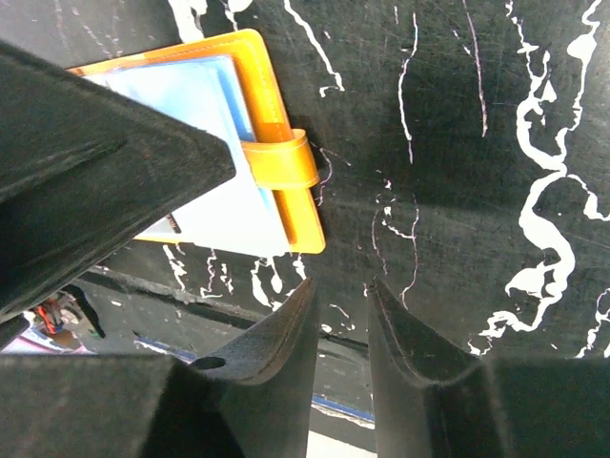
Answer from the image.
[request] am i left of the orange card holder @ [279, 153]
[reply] no
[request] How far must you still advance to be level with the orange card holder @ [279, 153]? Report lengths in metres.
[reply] 0.05 m
